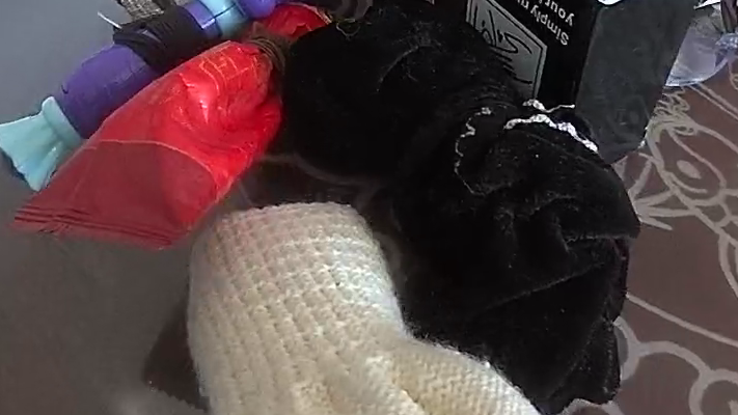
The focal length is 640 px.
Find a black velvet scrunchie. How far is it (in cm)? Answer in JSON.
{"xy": [510, 220], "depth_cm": 10.8}
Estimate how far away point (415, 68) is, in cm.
12.2
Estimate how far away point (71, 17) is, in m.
0.211
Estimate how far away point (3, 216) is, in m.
0.163
